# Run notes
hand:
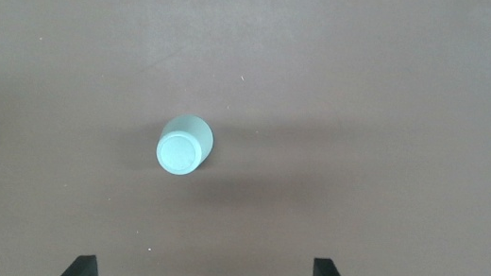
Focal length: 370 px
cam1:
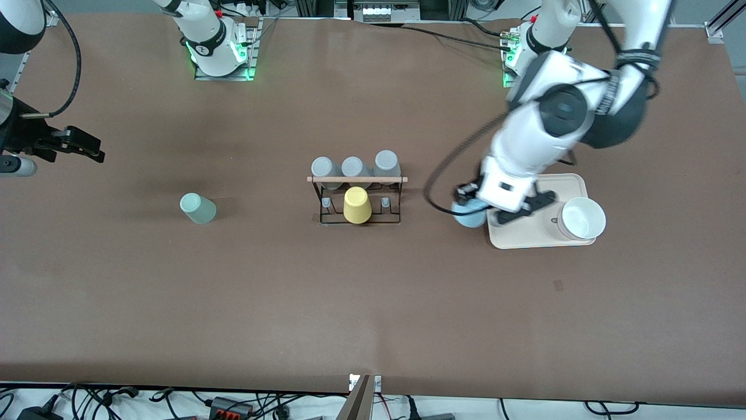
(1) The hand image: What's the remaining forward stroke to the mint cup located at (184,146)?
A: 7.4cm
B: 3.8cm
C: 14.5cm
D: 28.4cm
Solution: D
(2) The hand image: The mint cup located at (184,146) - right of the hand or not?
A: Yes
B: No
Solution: B
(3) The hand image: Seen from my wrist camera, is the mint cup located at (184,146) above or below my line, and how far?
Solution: up: 1.2cm
